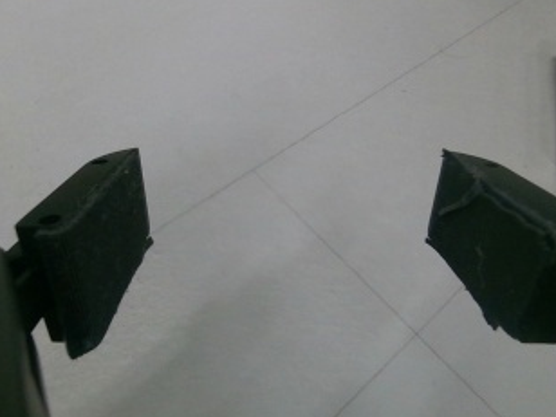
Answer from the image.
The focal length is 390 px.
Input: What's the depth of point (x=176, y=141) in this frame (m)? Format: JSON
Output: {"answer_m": 0.181}
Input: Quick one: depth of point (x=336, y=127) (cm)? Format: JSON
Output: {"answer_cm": 19.1}
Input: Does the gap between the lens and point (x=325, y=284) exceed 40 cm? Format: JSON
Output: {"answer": false}
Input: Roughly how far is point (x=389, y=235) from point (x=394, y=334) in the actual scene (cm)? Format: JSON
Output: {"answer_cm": 4.0}
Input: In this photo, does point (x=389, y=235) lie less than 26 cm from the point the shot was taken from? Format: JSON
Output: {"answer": true}
